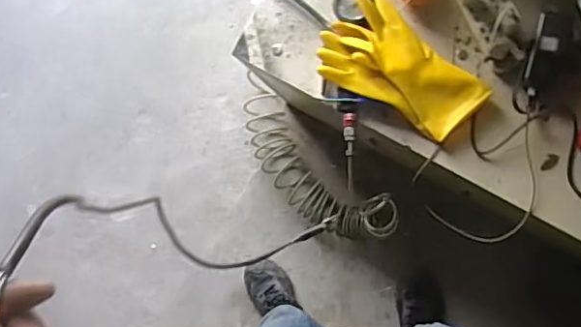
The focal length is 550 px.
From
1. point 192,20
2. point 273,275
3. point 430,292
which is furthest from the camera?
point 192,20

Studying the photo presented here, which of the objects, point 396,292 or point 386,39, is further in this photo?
point 396,292

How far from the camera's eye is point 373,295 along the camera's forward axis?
3.835 feet

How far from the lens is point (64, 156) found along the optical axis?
1.369 m

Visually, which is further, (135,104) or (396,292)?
(135,104)

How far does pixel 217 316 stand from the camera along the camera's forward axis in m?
1.250

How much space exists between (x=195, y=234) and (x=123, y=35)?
520 mm

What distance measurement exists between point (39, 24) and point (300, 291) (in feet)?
3.044

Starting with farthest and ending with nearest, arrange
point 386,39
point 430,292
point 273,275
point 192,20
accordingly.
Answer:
1. point 192,20
2. point 273,275
3. point 430,292
4. point 386,39

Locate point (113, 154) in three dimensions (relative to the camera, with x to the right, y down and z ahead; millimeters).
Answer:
(-425, -22, 1344)

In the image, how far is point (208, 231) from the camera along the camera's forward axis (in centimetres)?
128.0

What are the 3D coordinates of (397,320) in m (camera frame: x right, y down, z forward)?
(0.226, 0.332, 1.151)

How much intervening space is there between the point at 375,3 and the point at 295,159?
0.438m

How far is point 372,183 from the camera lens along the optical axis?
127.8cm

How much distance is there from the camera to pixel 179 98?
132.4cm

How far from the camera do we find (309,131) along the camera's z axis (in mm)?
1253

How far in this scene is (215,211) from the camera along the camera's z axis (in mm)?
1282

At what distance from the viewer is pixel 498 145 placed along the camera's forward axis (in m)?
0.830

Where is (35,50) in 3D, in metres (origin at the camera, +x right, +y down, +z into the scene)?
(-0.637, -0.282, 1.404)

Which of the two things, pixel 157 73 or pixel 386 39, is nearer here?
pixel 386 39

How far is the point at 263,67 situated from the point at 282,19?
0.285 feet

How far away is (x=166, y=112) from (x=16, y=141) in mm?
391

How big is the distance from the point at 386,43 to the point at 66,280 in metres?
0.958
